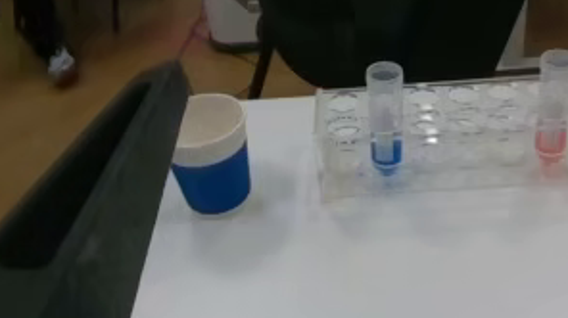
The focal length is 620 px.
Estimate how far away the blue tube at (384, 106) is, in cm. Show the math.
Actual size ≈ 9.8 cm
Edges: (383, 62), (387, 171)
Size in pixels = sqrt((387 - 383)^2 + (171 - 62)^2) = 109 px
Distance from the camera = focal length * actual size / size in pixels = 620 * 9.8 / 109 = 55.7 cm
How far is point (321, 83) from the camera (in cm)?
128.8
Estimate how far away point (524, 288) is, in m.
0.471
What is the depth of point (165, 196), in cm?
57.5
